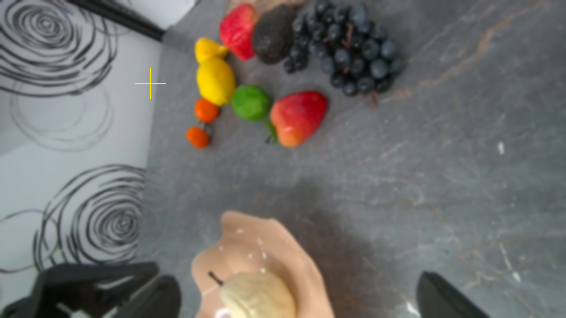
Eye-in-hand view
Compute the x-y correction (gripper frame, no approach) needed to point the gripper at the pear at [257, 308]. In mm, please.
Just 40 millimetres to the left and 174 millimetres down.
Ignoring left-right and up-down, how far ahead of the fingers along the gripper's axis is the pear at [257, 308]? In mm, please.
99 millimetres ahead.
